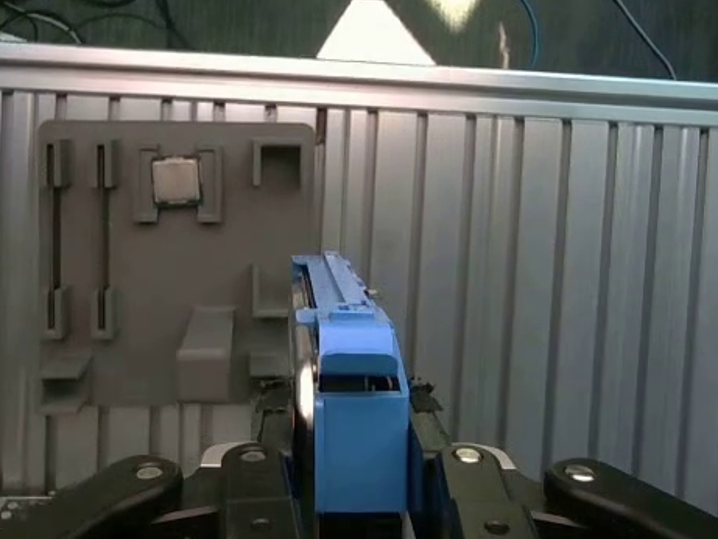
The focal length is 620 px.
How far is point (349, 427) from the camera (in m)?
0.13
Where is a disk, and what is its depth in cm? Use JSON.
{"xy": [355, 405], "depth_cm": 13.3}
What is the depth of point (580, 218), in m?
0.50
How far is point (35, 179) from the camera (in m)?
0.46
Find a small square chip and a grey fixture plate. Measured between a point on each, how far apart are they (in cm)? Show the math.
Small square chip: pixel (173, 183), depth ~ 45.3 cm
Grey fixture plate: pixel (116, 259), depth ~ 46.3 cm
Gap across the image ~ 7.3 cm
Depth gap = 46.3 - 45.3 = 1.0 cm
Total distance = sqrt(gap across the image**2 + depth gap**2) = sqrt(7.3**2 + 1.0**2) = 7.4 cm
